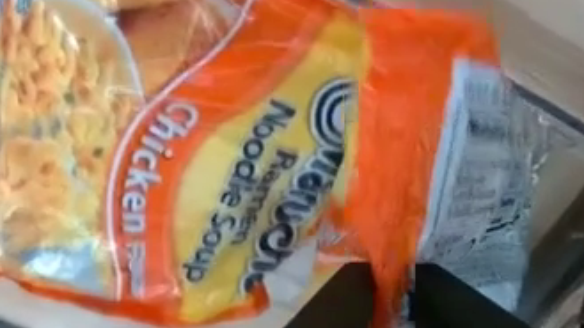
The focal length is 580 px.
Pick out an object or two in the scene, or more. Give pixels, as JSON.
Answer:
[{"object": "orange noodle packet", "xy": [189, 169]}]

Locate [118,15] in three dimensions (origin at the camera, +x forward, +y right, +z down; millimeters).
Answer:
(137, -39, -34)

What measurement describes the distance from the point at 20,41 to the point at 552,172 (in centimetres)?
16.8

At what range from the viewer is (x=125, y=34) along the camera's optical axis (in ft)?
0.452

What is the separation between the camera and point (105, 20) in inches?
5.40

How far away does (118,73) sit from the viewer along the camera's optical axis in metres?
0.140

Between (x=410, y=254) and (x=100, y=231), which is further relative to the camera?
(x=100, y=231)

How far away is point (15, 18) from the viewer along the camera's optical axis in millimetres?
142

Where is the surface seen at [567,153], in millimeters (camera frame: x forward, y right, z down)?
(197, 97, -4)

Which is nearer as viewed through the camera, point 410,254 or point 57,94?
point 410,254

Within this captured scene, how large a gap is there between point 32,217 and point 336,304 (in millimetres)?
103

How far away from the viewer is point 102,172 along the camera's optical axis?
5.83 inches

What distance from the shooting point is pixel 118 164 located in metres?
0.146

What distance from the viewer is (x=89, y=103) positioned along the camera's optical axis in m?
0.143

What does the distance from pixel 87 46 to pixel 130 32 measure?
0.035 feet

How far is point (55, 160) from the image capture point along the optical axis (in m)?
0.149

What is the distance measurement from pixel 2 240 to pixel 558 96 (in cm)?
18.2

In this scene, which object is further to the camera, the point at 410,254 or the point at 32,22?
the point at 32,22
